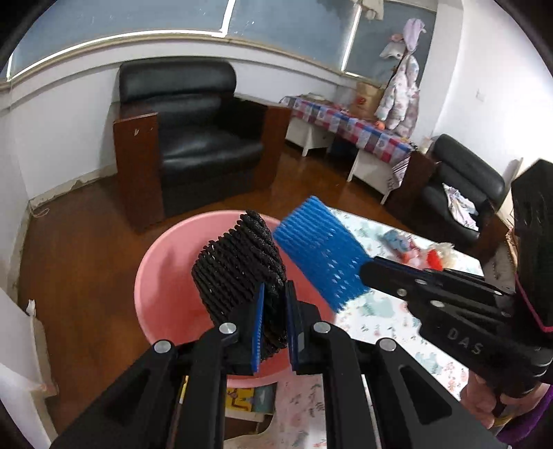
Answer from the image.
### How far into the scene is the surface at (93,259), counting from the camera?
71.1 centimetres

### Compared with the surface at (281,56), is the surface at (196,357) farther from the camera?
no

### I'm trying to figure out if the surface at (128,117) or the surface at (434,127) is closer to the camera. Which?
the surface at (128,117)

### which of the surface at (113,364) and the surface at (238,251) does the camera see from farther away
the surface at (113,364)

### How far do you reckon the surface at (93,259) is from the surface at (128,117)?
63.8 centimetres

